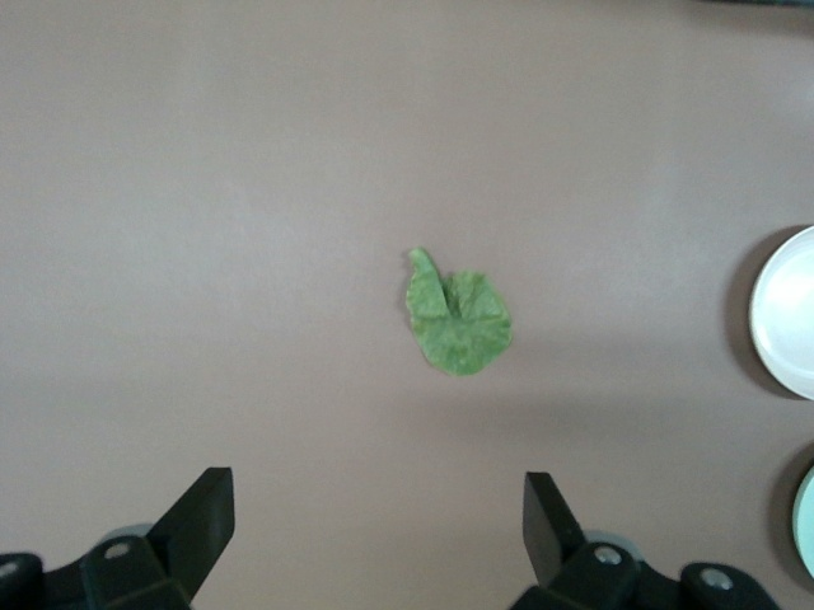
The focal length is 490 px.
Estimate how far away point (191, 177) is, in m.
0.523
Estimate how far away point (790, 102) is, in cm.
54.3
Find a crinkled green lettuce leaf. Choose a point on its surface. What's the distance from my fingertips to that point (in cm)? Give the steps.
Where the fingertips would meet: at (380, 496), depth ≈ 16.4 cm
Crinkled green lettuce leaf: at (459, 314), depth ≈ 53.5 cm
Ahead = object depth − fingertip depth = 53.5 − 16.4 = 37.1 cm
Right of the fingertips ≈ 6.3 cm
Down from the fingertips ≈ -5.8 cm
Straight-line distance = √(ahead² + right² + down²) = √(37.1² + 6.3² + (-5.8)²) = 38.1 cm
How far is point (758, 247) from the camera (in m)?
0.548
